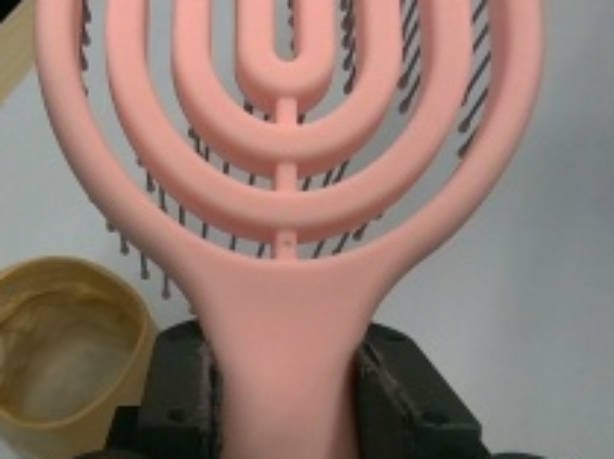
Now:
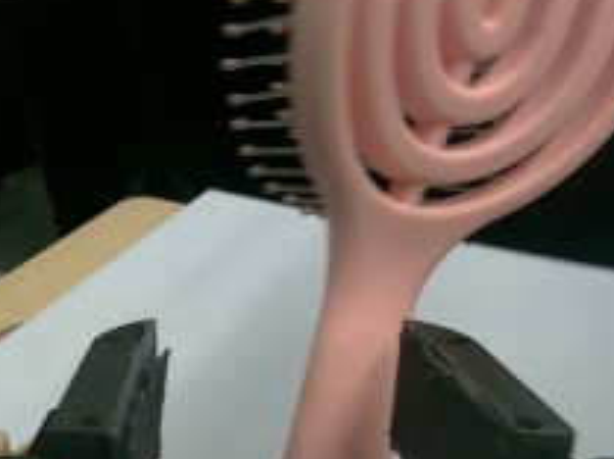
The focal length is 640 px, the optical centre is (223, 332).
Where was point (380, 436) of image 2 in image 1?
moved
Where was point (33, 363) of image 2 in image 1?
out of view
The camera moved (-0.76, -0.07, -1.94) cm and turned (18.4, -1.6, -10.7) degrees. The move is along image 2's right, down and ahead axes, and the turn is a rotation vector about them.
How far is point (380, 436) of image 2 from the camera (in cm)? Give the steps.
Same point in image 1: it moved, so can't triangulate
Depth by eye: about 12.2 cm
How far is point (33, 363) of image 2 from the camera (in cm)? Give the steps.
Same point in image 1: out of view, so can't triangulate
Depth by eye: about 43.4 cm
